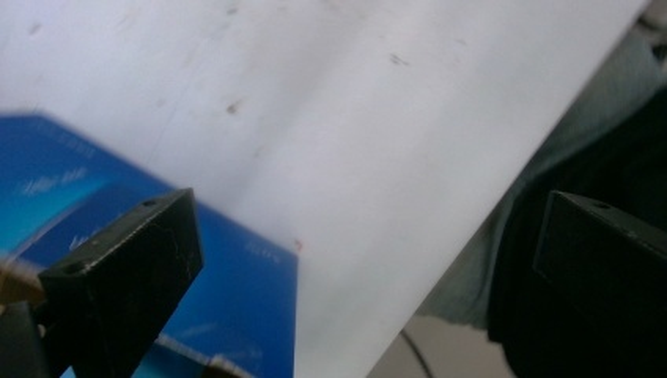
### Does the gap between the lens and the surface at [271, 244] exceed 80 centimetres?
no

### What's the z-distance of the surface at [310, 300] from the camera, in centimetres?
34.1 centimetres

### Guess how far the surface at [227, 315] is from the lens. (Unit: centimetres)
19.3 centimetres

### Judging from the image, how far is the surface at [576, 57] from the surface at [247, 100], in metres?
0.293 metres

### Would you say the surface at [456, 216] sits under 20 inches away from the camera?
yes

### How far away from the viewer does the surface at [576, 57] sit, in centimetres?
30.3 centimetres

